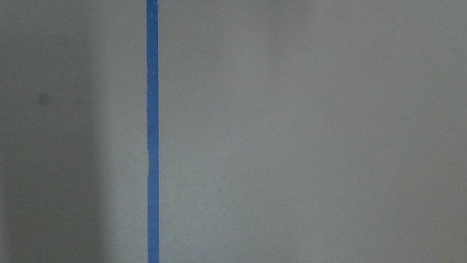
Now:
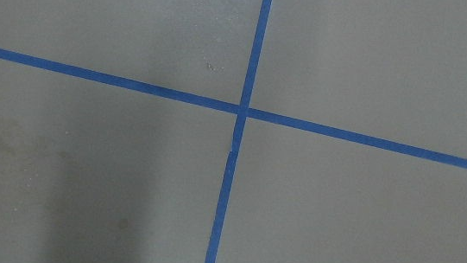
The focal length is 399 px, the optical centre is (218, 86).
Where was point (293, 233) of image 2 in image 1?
[241, 69]
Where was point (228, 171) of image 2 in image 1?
[150, 16]
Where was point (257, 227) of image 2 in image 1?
[198, 71]
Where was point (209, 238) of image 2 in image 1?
[146, 94]
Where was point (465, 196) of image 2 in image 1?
out of view
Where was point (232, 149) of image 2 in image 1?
out of view
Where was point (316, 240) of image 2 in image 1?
[268, 71]
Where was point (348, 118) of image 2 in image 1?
out of view
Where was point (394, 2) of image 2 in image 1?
out of view
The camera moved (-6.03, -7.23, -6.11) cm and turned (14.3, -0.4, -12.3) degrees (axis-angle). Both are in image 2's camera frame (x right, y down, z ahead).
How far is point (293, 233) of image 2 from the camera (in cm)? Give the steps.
Same point in image 1: (241, 69)
Lens distortion: small
With the camera's turn undone = (241, 69) rotated by (-14.3, 0.4, 12.3) degrees = (237, 175)
Shift in y = 175 - 233 = -58 px
Pixels from centre = 175 - 86 = 89 px
Depth = (focal length · move down - pixels from centre · move ahead) / shift = (399 · (-7.23) - 89 · (-6.11)) / (-58) = (-2884.77 - (-543.79)) / (-58) = -2340.98 / (-58) = 40.4 cm
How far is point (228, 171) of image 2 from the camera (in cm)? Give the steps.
Same point in image 1: (150, 16)
Lens distortion: small
With the camera's turn undone = (150, 16) rotated by (-14.3, 0.4, 12.3) degrees = (160, 103)
Shift in x = 160 - 228 = -68 px
Pixels from centre = 160 - 218 = -58 px
Depth = (focal length · move right - pixels from centre · move ahead) / shift = (399 · (-6.03) - (-58) · (-6.11)) / (-68) = (-2405.97 - 354.38) / (-68) = -2760.35 / (-68) = 40.6 cm
